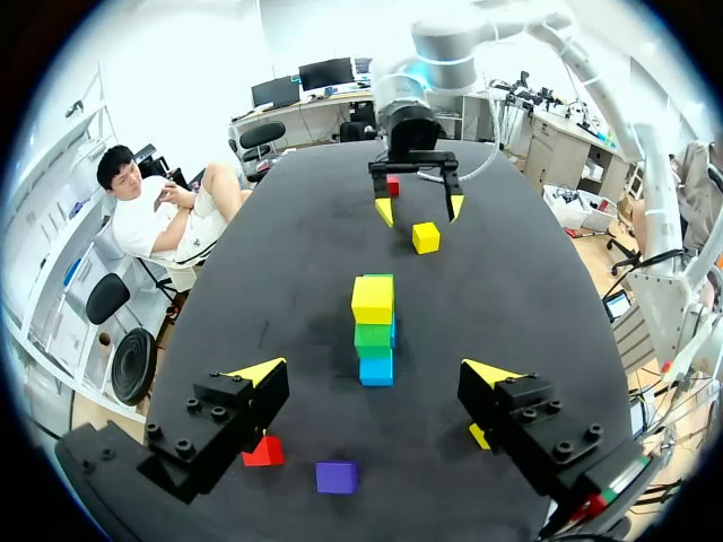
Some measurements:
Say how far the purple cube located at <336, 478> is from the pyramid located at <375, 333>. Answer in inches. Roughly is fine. about 5 inches
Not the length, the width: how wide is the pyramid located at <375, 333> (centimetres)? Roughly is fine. about 4 centimetres
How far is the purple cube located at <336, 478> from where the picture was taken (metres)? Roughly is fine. about 0.14 metres
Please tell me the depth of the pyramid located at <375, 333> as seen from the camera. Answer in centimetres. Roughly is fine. about 20 centimetres
